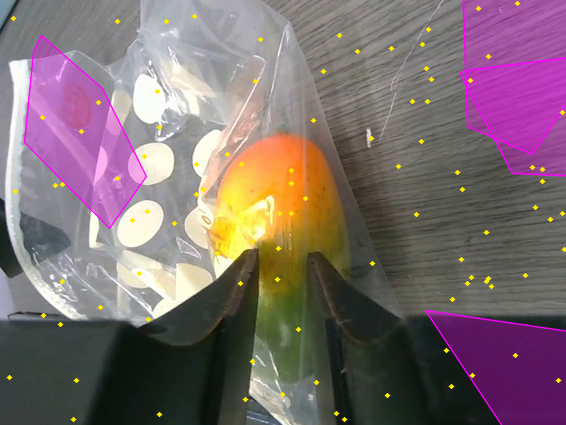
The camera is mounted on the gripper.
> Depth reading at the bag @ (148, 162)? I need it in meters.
0.244m
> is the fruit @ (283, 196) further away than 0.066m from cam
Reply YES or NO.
YES
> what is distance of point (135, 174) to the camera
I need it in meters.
0.248m
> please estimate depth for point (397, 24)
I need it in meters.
0.151m
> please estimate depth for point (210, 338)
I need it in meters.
0.066m
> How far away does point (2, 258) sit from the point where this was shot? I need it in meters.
0.273m
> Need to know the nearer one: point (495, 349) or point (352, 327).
Point (495, 349)
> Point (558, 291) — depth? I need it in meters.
0.133m
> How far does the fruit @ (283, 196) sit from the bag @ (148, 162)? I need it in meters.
0.138m
